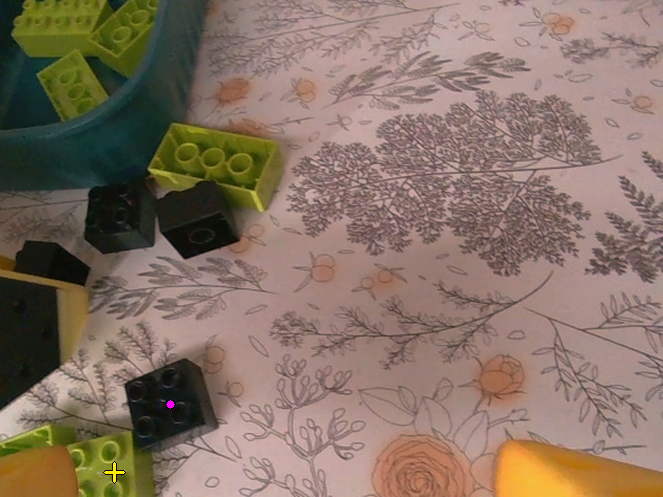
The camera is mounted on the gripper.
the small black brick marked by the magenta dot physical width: 35 millimeters
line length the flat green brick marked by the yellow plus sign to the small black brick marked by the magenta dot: 36 millimeters
